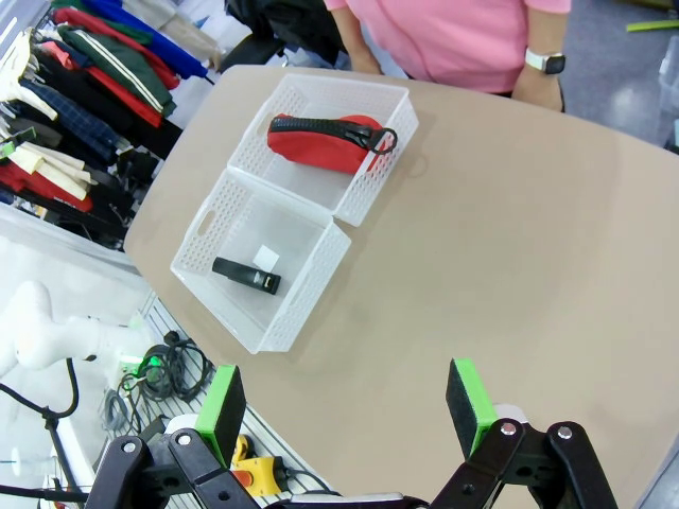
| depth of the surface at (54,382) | 126.2 cm. |
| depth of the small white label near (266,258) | 64.0 cm. |
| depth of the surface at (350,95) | 60.4 cm. |
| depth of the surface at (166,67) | 164.7 cm. |
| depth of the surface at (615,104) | 121.8 cm. |
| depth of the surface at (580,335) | 36.2 cm. |
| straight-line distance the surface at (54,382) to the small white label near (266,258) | 135.6 cm. |
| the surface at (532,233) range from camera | 42.8 cm. |
